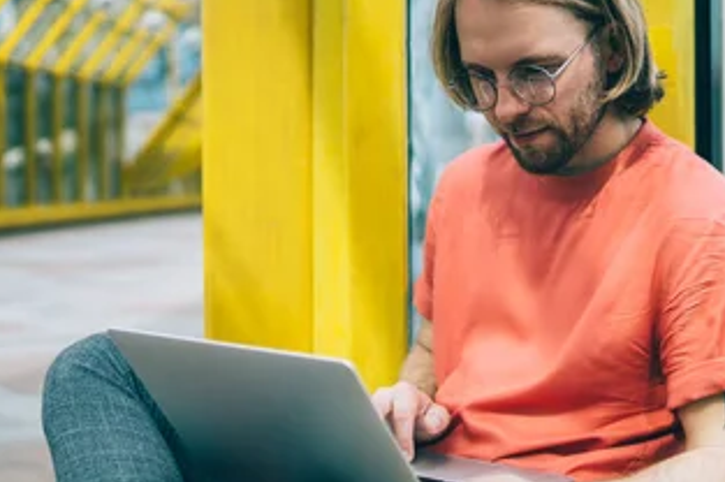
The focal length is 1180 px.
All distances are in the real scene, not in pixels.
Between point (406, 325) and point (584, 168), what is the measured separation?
1.29 m

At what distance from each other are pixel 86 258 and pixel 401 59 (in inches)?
436

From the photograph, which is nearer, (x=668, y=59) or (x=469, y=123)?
(x=668, y=59)

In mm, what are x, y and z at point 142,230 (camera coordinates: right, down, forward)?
(-3552, -176, 19607)

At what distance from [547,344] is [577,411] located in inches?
4.1

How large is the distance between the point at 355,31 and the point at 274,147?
1.43ft

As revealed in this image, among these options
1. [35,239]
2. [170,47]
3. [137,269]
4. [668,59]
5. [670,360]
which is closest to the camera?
[670,360]

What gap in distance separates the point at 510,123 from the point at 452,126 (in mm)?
1248

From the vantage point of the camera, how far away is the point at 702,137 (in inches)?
87.8

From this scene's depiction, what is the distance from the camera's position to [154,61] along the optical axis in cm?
2612

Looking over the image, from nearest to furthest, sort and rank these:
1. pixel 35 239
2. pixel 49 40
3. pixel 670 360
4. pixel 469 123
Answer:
pixel 670 360 < pixel 469 123 < pixel 35 239 < pixel 49 40

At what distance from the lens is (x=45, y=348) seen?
664cm

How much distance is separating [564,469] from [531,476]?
0.20ft

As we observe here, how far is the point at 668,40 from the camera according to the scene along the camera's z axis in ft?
7.02

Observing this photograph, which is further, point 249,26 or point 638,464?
point 249,26

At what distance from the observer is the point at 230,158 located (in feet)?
10.3

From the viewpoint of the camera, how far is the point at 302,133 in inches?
123

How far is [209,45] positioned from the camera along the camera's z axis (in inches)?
123

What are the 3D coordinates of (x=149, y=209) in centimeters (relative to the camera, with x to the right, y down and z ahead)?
(-454, -68, 2584)

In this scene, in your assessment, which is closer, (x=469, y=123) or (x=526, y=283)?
(x=526, y=283)

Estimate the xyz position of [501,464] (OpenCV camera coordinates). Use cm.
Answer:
(19, 31, 161)

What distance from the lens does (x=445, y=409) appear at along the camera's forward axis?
176cm

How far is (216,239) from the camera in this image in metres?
3.17
